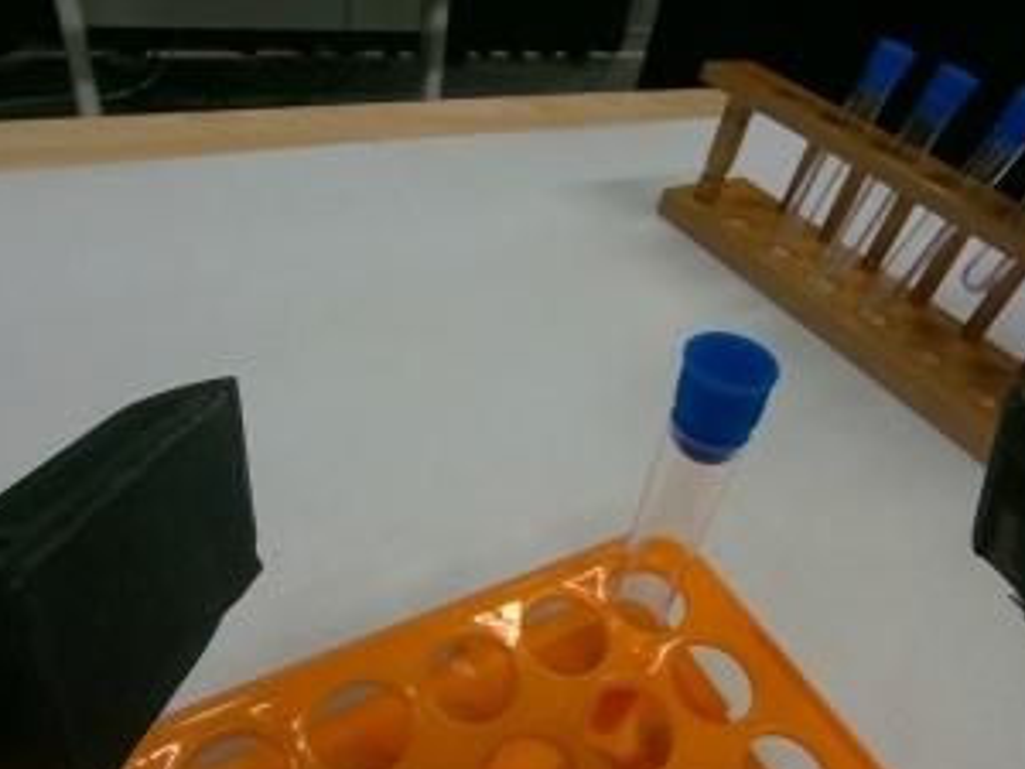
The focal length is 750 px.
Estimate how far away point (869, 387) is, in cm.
33.3
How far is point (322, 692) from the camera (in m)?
0.138
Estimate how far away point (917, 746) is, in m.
0.206
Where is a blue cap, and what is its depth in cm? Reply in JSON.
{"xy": [732, 370], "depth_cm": 12.6}
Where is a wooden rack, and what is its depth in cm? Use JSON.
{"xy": [927, 353], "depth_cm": 33.9}
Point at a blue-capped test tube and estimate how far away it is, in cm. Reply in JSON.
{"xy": [951, 80], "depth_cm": 29.8}
